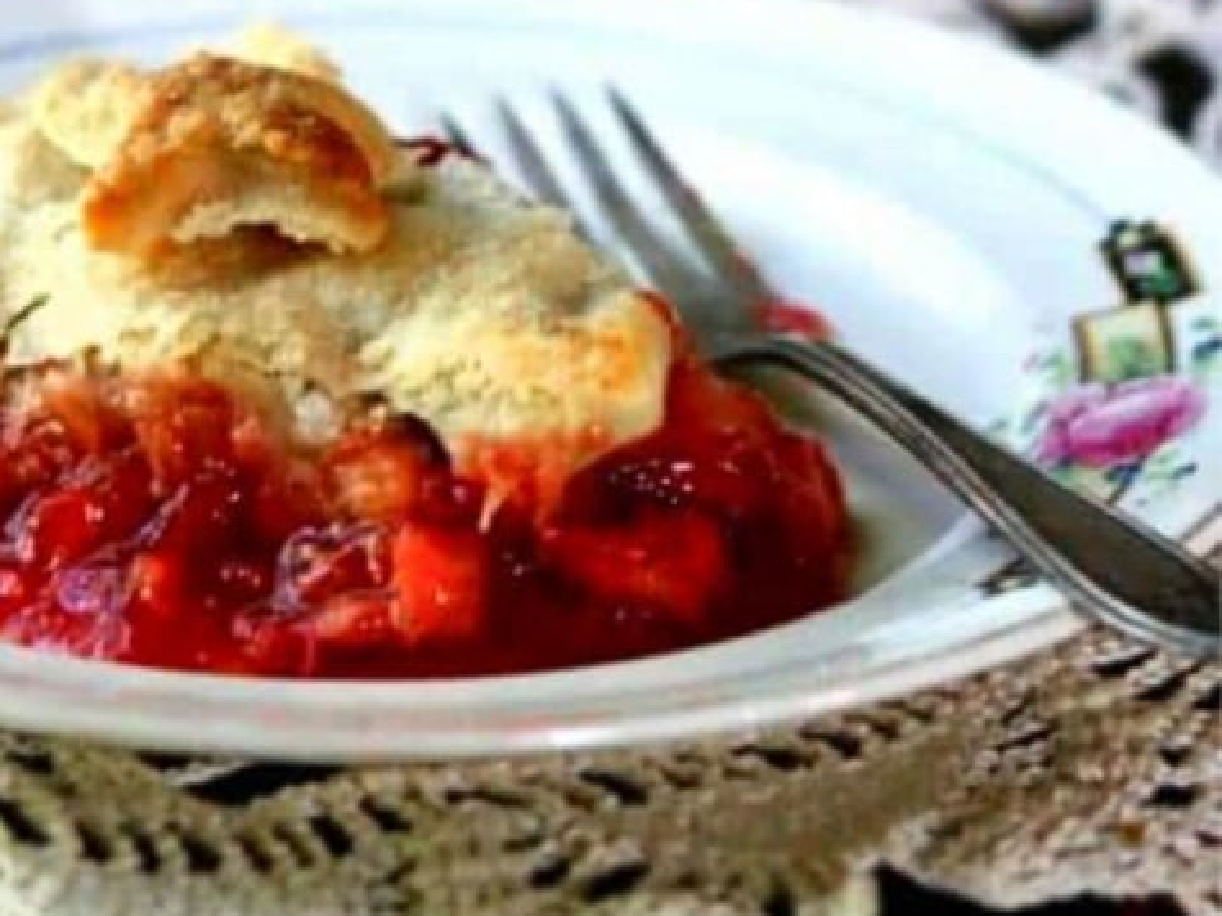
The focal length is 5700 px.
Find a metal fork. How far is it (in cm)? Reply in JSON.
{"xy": [911, 420], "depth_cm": 58.9}
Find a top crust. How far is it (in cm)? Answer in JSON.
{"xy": [183, 263], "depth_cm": 59.1}
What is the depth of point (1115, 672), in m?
0.577
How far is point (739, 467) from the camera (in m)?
0.584
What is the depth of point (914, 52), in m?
0.681
